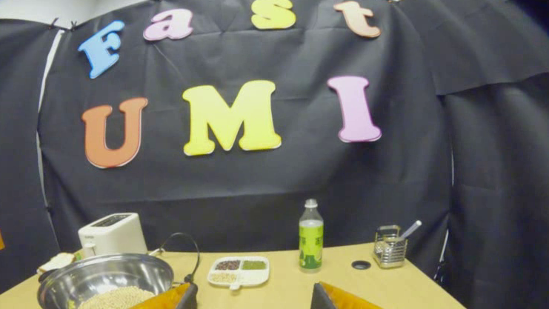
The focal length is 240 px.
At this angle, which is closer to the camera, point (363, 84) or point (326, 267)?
point (326, 267)

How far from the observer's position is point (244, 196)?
2.760 feet

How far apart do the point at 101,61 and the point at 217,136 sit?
2.408ft

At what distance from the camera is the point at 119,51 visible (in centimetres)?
83.1

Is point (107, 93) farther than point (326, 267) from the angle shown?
Yes

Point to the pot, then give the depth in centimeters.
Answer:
[106, 287], 34.2 centimeters

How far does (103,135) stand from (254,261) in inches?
31.34

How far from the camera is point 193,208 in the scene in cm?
82.6

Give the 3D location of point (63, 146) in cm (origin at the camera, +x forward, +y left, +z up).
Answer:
(75.1, 92.3, 10.2)

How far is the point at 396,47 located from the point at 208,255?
1.264 metres

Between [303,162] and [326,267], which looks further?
[303,162]

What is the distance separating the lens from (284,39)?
3.046 ft

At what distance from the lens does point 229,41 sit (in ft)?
3.017

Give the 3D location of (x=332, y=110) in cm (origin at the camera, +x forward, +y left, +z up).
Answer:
(89.0, -22.2, 19.6)

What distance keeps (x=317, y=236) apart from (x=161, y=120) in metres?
0.726

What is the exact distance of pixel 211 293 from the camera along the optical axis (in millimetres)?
446

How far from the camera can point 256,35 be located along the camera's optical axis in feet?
3.051

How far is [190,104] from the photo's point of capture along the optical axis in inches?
34.64

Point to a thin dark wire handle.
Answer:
[184, 250]
